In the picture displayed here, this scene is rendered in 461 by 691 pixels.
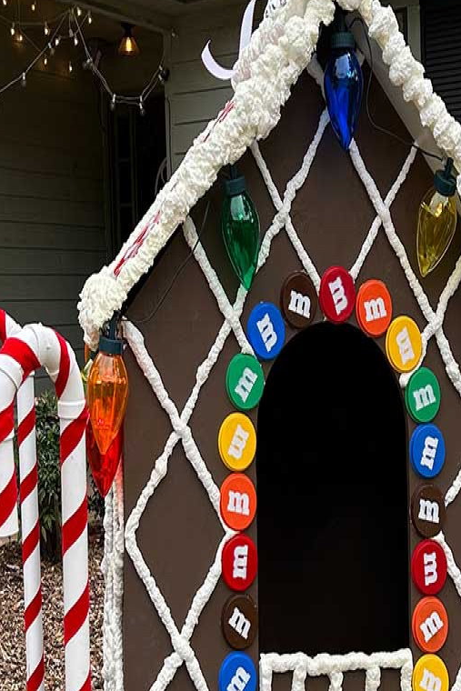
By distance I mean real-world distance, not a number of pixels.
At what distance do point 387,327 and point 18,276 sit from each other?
7584 millimetres

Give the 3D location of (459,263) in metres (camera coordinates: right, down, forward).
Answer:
(0.57, -0.20, 2.66)

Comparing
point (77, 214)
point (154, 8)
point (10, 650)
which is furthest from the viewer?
point (77, 214)

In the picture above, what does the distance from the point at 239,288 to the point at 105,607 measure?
0.84 m

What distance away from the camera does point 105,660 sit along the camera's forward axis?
2.60m

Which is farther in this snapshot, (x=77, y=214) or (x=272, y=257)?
(x=77, y=214)

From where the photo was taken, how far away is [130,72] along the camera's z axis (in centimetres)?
1037

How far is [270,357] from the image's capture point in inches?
101

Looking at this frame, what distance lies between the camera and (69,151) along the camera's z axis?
33.9ft

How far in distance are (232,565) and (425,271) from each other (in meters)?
0.86

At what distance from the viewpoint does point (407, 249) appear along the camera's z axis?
2635 mm

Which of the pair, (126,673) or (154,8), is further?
(154,8)

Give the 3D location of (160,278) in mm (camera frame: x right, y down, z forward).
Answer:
(-158, -149, 2482)

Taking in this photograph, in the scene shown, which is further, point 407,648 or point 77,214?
point 77,214

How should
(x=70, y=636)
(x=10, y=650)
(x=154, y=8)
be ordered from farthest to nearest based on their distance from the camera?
(x=154, y=8), (x=10, y=650), (x=70, y=636)

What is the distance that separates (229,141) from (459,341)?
76cm

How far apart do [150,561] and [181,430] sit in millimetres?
313

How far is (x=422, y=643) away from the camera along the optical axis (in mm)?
2558

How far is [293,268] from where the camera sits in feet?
8.45

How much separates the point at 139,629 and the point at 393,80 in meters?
1.38

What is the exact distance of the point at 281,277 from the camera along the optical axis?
257 centimetres

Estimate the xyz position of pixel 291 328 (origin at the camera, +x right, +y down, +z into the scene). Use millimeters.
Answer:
(147, -39, 2576)

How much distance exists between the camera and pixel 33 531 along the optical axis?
2934 mm
